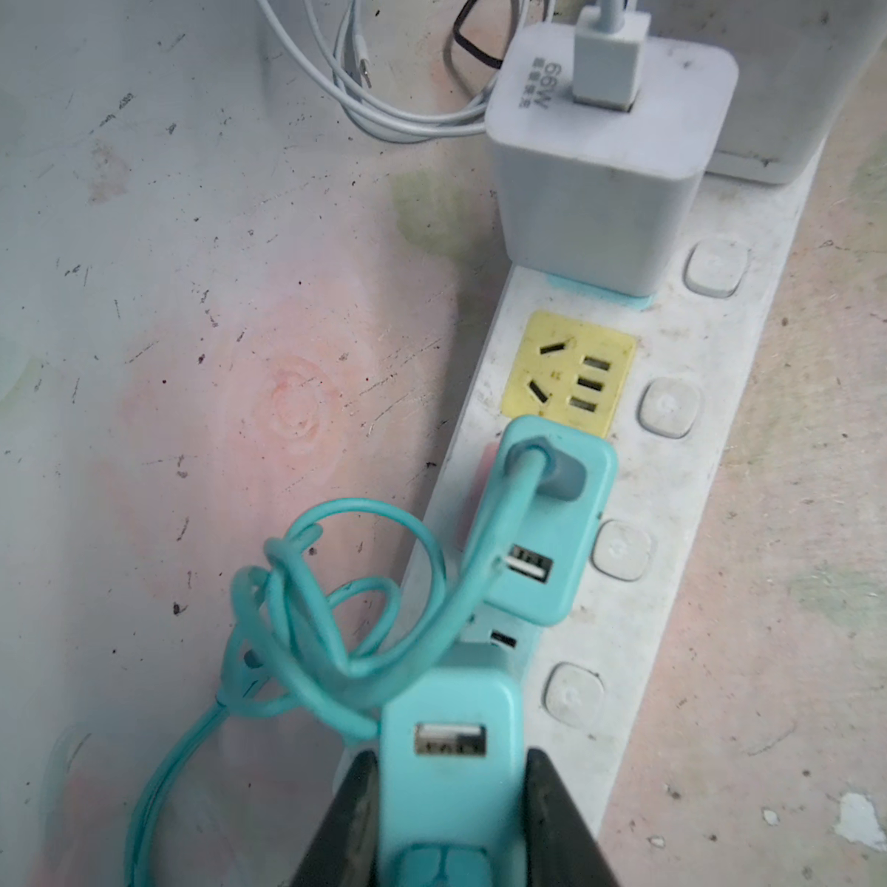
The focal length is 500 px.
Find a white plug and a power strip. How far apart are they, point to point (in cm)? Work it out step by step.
White plug: at (611, 32), depth: about 9.5 cm
Power strip: at (587, 670), depth: about 14.5 cm
Difference across the image: about 13.3 cm
Depth difference = 14.5 - 9.5 = 5.0 cm
Total distance = sqrt(difference across the image^2 + depth difference^2) = sqrt(13.3^2 + 5.0^2) = 14.2 cm
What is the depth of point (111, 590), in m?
0.205
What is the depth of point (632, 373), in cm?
14.7
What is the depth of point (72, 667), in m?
0.205
